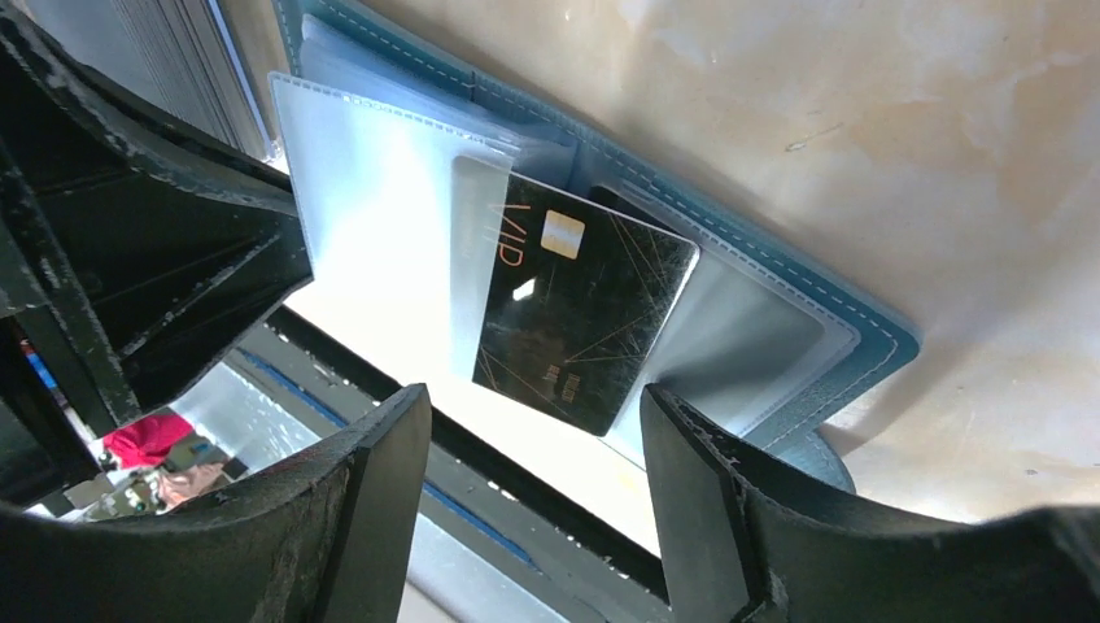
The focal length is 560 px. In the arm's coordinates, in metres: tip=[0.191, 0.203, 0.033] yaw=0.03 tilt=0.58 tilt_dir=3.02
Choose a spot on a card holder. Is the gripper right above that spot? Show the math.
Card holder: pixel (785, 390)
Where the gripper would land: (552, 372)
Error right in the picture ~ 0.056 m
Error up in the picture ~ 0.019 m, after correcting for the viewing angle (in raw pixels, the point is below the landing spot)
Picture right, in the arm's axes = (cos(yaw), sin(yaw)) = (cos(0.03), sin(0.03)) = (1.000, 0.030)
Picture up, in the arm's axes = (-sin(yaw), cos(yaw)) = (-0.030, 1.000)
Move = error right * picture right + error up * picture up = 0.056 * (1.000, 0.030) + 0.019 * (-0.030, 1.000) = (0.055, 0.021) m
New position = tip + move = (0.191, 0.203) + (0.055, 0.021) = (0.246, 0.224) m
Length of the move = sqrt(0.055**2 + 0.021**2) = 0.059 m
Lined up (within 0.02 m)? 0.059 >= 0.02, so no
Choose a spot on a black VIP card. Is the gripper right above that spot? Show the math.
Black VIP card: pixel (589, 269)
Where the gripper would land: (552, 372)
Error right in the picture ~ 0.008 m
Error up in the picture ~ 0.039 m
Picture right, in the arm's axes = (cos(yaw), sin(yaw)) = (cos(0.03), sin(0.03)) = (1.000, 0.030)
Picture up, in the arm's axes = (-sin(yaw), cos(yaw)) = (-0.030, 1.000)
Move = error right * picture right + error up * picture up = 0.008 * (1.000, 0.030) + 0.039 * (-0.030, 1.000) = (0.007, 0.039) m
New position = tip + move = (0.191, 0.203) + (0.007, 0.039) = (0.198, 0.242) m
Length of the move = sqrt(0.007**2 + 0.039**2) = 0.040 m
Lined up (within 0.02 m)? 0.040 >= 0.02, so no
